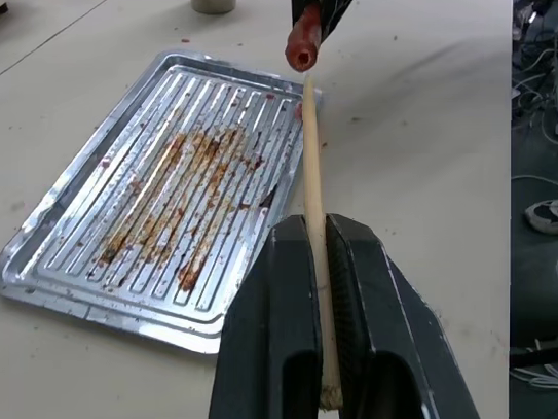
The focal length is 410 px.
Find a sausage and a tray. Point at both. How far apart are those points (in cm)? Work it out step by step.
Sausage: pixel (301, 53), depth ≈ 18.8 cm
Tray: pixel (144, 238), depth ≈ 23.6 cm
Difference across the image ≈ 12.6 cm
Depth difference = 23.6 - 18.8 = 4.8 cm
Straight-line distance = sqrt(difference across the image^2 + depth difference^2) = sqrt(12.6^2 + 4.8^2) = 13.5 cm
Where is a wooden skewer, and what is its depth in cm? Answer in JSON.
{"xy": [331, 400], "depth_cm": 6.8}
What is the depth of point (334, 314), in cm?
7.6
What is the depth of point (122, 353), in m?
0.20
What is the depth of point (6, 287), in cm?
21.2
